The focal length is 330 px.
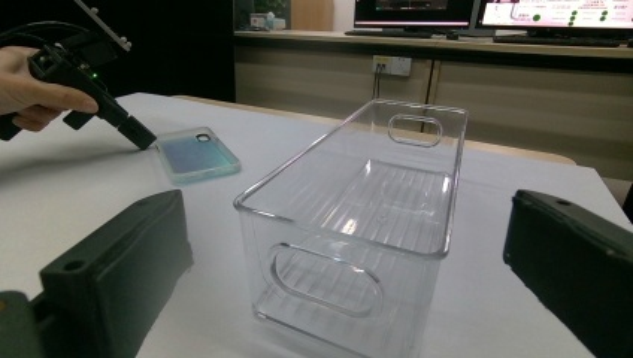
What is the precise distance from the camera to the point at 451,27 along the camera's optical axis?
160.2 cm

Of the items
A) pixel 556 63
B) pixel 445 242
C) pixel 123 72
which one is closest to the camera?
pixel 445 242

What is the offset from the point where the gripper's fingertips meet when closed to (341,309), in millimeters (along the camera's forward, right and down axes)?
(39, 3, 55)

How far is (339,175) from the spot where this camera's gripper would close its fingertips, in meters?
0.182

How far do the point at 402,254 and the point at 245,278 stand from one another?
0.407ft

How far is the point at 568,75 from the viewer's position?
1234 mm

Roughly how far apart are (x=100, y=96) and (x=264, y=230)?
0.308m

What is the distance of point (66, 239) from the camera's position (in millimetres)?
248

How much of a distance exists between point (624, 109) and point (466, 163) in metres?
1.306

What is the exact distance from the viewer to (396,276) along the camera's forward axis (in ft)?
0.438

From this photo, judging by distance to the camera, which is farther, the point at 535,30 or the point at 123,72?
the point at 535,30

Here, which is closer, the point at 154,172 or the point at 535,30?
the point at 154,172

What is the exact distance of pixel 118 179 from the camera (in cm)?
33.6

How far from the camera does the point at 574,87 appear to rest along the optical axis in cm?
124.4

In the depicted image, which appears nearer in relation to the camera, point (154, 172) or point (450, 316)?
point (450, 316)

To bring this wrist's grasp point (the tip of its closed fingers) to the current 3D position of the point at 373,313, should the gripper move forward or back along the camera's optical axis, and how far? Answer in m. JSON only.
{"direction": "forward", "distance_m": 0.033}

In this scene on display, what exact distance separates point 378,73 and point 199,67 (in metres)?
0.793

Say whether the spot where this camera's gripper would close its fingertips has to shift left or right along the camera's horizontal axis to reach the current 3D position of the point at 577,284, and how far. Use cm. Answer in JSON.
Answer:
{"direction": "right", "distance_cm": 4.4}

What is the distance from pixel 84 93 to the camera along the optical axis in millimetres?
338

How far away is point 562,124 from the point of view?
131.7cm

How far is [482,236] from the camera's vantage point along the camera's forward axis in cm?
25.7

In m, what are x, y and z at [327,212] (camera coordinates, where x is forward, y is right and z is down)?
(0.278, 0.010, 0.029)

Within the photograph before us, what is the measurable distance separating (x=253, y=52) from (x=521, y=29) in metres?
1.296

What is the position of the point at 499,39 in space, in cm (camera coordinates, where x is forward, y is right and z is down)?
(139.4, 79.4, -60.2)

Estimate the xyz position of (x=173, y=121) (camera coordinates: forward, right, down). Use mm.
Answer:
(517, -227, -91)

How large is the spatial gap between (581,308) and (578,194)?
32.9 centimetres

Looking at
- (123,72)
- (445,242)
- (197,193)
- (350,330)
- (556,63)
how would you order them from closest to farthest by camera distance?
(445,242)
(350,330)
(197,193)
(556,63)
(123,72)
